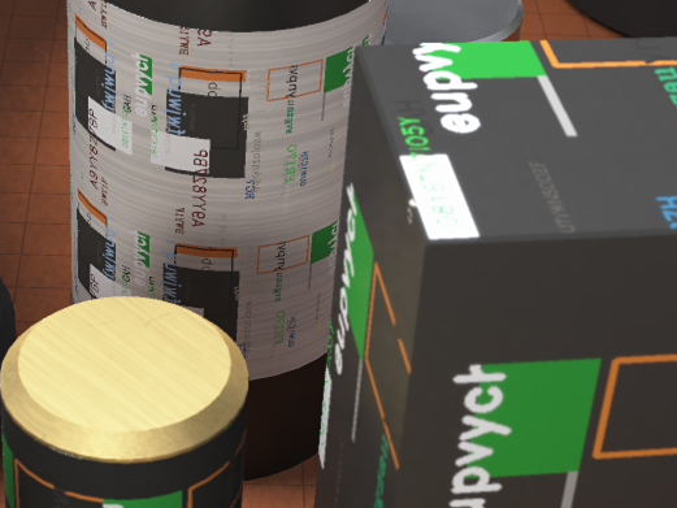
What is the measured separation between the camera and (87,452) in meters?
0.369

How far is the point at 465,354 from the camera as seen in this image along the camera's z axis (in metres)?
0.317

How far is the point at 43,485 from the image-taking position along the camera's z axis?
1.244 ft

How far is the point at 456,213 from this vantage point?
0.308 meters

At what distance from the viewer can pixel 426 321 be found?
311 mm

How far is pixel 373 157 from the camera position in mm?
340

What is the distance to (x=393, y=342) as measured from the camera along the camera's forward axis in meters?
0.330

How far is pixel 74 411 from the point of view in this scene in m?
0.374

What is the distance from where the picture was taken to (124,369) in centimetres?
38.6
